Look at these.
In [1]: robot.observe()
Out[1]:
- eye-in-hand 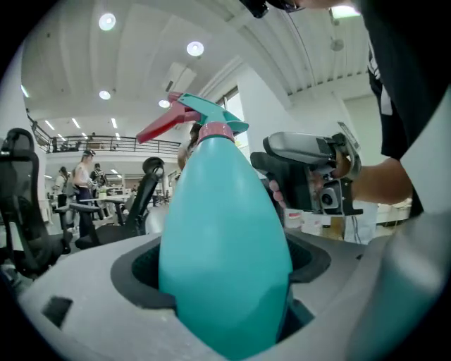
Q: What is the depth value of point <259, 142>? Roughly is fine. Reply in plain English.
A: Roughly 2.7 m from the viewpoint.
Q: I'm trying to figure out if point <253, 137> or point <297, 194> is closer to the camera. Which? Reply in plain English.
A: Point <297, 194> sits closer.
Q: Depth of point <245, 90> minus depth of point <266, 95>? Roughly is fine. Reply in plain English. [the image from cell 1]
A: About 0.5 m.
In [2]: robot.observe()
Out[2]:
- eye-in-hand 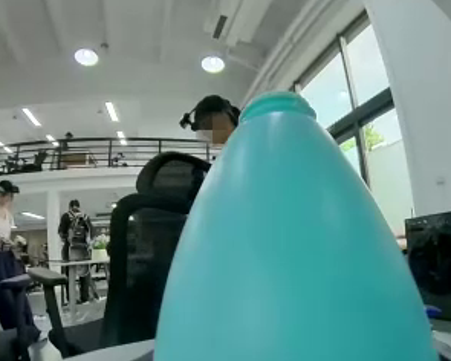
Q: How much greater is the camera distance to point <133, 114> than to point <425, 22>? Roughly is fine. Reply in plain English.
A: Roughly 5.1 m farther from the camera.
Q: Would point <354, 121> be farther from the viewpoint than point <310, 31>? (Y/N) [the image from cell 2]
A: N
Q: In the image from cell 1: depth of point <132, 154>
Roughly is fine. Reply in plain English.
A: 4.1 m.
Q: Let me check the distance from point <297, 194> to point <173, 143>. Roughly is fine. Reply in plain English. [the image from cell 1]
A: I'd say 6.8 m.
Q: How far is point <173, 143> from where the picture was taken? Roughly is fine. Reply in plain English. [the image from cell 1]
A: About 5.8 m.
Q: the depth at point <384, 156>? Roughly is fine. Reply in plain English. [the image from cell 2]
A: Close to 3.0 m.
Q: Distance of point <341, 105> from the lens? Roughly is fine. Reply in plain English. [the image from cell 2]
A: It's roughly 4.0 m from the lens.
